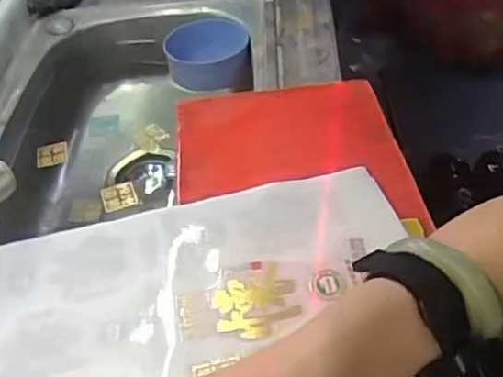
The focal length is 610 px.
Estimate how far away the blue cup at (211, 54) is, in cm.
81.3
